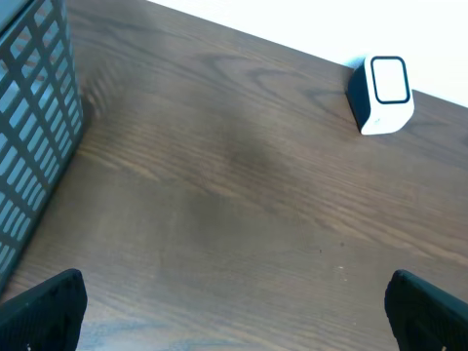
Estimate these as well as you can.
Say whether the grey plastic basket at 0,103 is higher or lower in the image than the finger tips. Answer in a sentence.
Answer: The grey plastic basket at 0,103 is higher in the image.
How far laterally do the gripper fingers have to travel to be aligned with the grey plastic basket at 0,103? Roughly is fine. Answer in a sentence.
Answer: The horizontal offset in the image from the tool tip to the grey plastic basket at 0,103 is 18 cm to the left.
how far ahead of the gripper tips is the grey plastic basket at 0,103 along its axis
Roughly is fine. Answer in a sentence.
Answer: The fingertips would draw even with the grey plastic basket at 0,103 after a forward move of 16 cm.
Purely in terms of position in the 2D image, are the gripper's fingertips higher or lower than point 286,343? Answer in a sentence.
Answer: In the 2D image, the gripper's fingertips appear higher than point 286,343.
